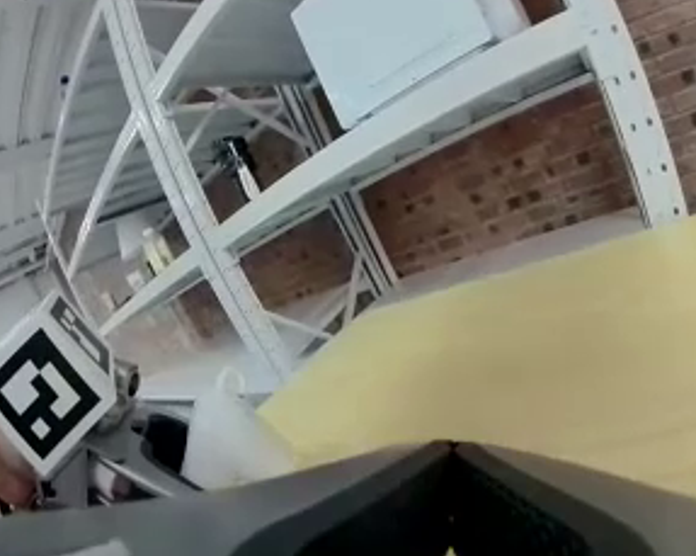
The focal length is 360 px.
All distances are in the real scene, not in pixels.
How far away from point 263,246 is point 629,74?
1.787m

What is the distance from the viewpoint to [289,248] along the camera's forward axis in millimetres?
1803

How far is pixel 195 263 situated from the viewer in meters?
1.041

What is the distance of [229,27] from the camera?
743 mm

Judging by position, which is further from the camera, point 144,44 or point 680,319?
point 144,44

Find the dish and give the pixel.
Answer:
(234, 426)

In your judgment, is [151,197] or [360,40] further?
[151,197]

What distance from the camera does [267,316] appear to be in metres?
1.003

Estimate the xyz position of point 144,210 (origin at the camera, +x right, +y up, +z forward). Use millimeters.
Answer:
(-1021, 321, 1803)

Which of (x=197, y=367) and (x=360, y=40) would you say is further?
(x=197, y=367)

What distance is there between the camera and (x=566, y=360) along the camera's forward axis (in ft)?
0.836

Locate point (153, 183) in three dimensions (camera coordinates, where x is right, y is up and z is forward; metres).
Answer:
(-0.853, 0.393, 1.569)

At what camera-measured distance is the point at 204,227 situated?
95.2cm

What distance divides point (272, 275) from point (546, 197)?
4.663ft

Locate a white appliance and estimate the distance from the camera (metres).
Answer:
(398, 18), 0.465 metres

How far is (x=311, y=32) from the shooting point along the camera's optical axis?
0.562m

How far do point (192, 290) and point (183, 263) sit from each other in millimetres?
1646

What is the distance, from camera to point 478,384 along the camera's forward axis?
0.303 metres

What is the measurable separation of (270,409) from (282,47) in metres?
0.917
